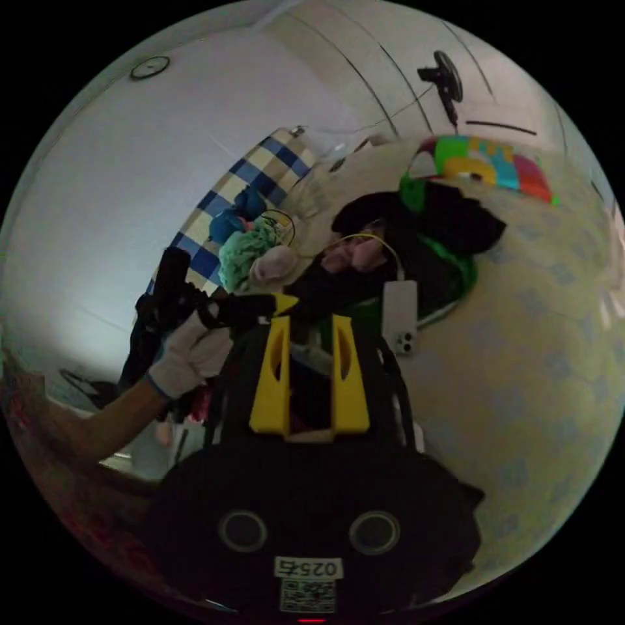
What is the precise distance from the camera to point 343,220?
37.3cm

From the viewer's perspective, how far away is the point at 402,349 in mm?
247
